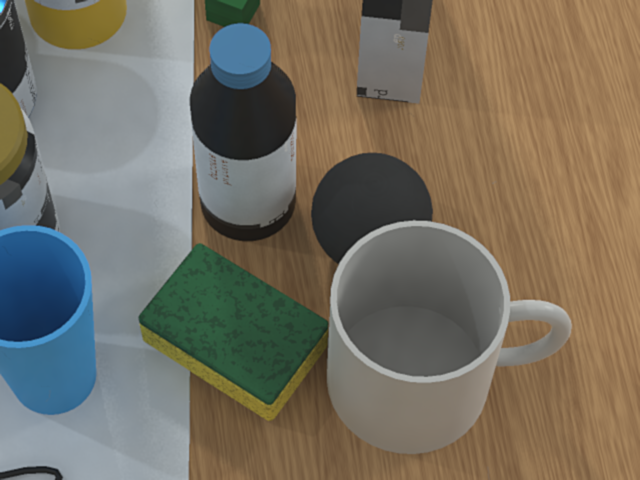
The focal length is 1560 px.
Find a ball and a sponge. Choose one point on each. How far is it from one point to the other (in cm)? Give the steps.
Ball: pixel (366, 200), depth ≈ 82.3 cm
Sponge: pixel (234, 331), depth ≈ 82.3 cm
Offset in the image plane ≈ 9.8 cm
Depth offset = 82.3 − 82.3 = 0.0 cm
Straight-line distance = √(offset in the image plane² + depth offset²) = √(9.8² + 0.0²) = 9.8 cm
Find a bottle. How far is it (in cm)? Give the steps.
Location: (244, 136)
Edges: (192, 132), (295, 132)
Apparent span = 295 − 192 = 103 px
Real span ≈ 5.3 cm
Depth = focal length × real span ÷ apparent span = 1560 × 5.3 ÷ 103 = 80.3 cm
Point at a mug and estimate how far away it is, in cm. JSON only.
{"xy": [423, 329], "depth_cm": 85.5}
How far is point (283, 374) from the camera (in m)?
0.81
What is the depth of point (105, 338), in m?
0.85
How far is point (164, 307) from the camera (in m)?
0.83
